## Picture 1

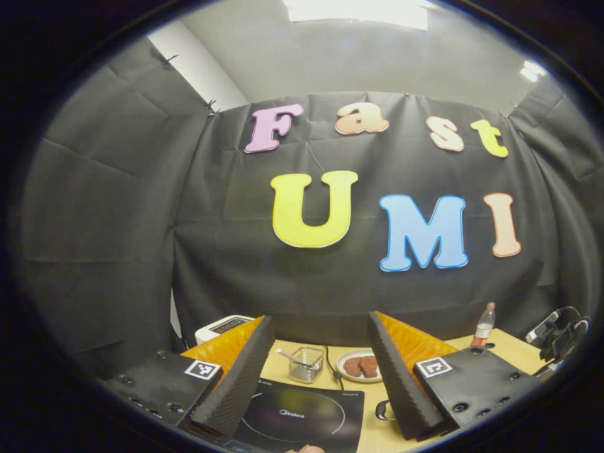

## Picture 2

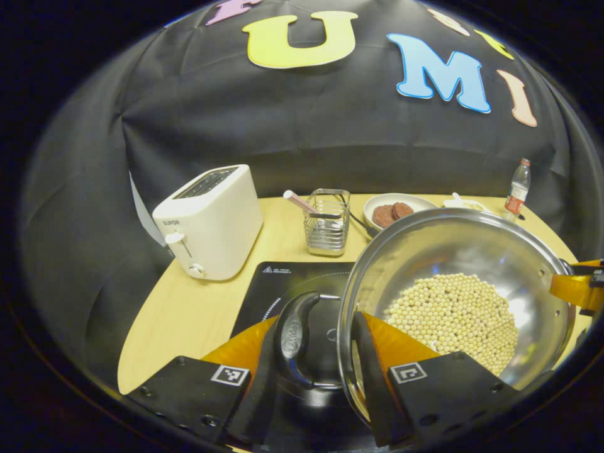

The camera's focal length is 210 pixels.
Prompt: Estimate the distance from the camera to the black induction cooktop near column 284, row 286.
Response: Looks like 10.8 inches.

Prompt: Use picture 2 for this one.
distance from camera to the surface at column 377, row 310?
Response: About 7.0 inches from the camera.

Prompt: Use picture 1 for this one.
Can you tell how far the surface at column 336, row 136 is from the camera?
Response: The camera is 35.1 inches from the surface at column 336, row 136.

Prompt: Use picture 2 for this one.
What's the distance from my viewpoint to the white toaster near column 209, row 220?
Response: 11.5 inches, roughly.

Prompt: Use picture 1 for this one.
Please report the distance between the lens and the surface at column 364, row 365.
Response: 18.7 inches or so.

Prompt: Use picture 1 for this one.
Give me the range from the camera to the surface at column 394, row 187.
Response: I'd estimate 29.3 inches.

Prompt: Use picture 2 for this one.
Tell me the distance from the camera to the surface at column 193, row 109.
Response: Depth: 17.8 inches.

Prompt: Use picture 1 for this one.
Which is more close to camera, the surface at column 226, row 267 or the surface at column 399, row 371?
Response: The surface at column 399, row 371 is closer.

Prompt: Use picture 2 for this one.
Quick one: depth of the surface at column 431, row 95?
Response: Close to 14.6 inches.

